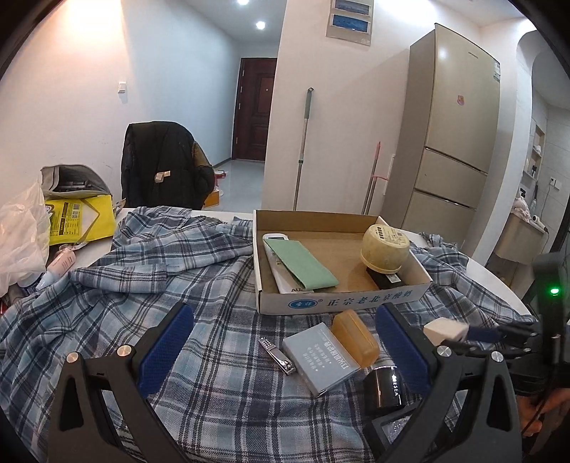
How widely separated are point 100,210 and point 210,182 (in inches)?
40.67

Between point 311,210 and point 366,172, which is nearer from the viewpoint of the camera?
point 366,172

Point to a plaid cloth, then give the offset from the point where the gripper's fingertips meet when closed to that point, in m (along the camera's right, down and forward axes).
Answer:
[124,291], offset (-0.192, 0.027, 0.077)

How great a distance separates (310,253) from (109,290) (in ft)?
0.92

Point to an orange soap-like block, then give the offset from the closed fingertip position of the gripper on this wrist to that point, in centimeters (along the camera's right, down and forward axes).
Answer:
(356, 337), offset (6.5, 5.3, 4.7)

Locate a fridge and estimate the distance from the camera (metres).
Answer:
(452,142), 0.850 metres

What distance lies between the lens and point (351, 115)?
4.297ft

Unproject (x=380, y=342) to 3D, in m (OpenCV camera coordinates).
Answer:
(0.108, 0.115, 0.212)

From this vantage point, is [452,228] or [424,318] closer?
[424,318]

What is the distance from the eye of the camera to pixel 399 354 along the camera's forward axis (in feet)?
0.25

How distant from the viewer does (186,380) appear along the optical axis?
0.490ft

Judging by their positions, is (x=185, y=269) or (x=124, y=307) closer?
(x=124, y=307)

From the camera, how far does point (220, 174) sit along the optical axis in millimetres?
2939

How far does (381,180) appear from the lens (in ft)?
4.96

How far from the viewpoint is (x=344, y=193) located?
1598 millimetres

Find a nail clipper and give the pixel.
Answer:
(276, 354)

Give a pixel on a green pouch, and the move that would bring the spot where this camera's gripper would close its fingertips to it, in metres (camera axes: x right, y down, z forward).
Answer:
(301,263), offset (0.022, -0.004, 0.155)

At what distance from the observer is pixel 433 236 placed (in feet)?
1.47

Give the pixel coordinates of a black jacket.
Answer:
(164, 164)

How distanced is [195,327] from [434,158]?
1282mm

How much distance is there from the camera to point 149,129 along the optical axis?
1.02 meters

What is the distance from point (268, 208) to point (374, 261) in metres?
1.51

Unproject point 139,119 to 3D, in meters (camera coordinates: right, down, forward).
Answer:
(-1.349, -1.128, 1.476)
